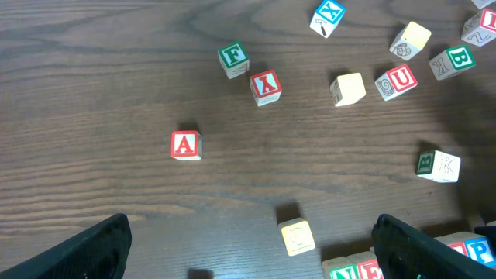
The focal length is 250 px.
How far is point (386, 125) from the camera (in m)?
0.33
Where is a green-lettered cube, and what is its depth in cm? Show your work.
Location: (233, 55)
Edge pixels: (227, 46), (241, 73)
Size in the image = sqrt((241 - 227)^2 + (73 - 46)^2) = 30 px
Actual size: about 3.9 cm
Depth = focal length * actual size / size in the image = 250 * 3.9 / 30 = 32.5 cm
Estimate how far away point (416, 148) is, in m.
0.32
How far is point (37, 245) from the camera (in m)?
0.29
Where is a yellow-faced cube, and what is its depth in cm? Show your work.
Location: (295, 228)
Edge pixels: (292, 220), (302, 252)
Size in the image = sqrt((302 - 292)^2 + (252 - 220)^2) = 34 px
Actual size: about 3.4 cm
Depth = focal length * actual size / size in the image = 250 * 3.4 / 34 = 25.0 cm
